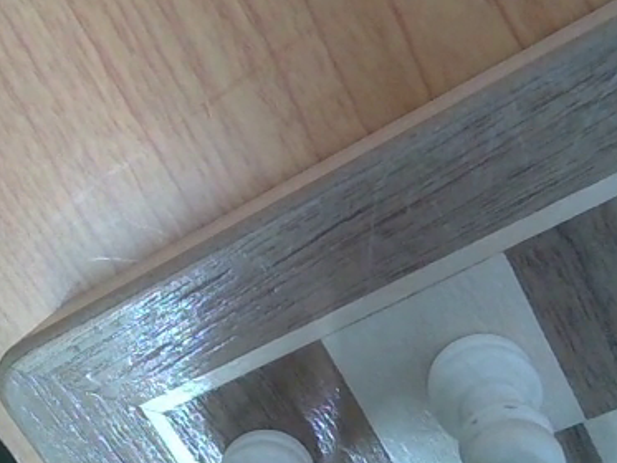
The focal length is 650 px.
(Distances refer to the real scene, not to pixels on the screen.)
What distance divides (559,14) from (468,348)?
0.06 meters

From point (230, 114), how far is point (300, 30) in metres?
0.02

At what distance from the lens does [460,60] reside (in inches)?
4.52

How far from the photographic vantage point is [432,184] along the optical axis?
9.4cm

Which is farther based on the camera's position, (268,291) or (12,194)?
(12,194)

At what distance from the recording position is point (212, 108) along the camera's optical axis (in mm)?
119

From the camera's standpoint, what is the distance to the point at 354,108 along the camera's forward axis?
0.385 ft

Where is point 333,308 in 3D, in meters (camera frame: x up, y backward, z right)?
(-0.012, -0.099, 0.004)

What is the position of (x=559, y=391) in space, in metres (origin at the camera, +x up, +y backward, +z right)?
(-0.024, -0.100, 0.038)

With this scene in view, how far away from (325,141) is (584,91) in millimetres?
44

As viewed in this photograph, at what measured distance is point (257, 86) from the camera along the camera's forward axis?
0.12m

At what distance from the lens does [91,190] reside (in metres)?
0.12

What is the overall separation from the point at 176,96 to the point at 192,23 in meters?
0.01

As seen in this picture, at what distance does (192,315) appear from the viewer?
0.10 m

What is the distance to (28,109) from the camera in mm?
120

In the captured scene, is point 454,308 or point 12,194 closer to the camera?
point 454,308

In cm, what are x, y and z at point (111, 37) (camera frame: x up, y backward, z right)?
(3.5, -11.7, -3.5)

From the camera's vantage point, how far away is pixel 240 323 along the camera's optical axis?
101 millimetres

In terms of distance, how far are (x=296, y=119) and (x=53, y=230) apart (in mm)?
53

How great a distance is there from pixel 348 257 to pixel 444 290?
15 millimetres
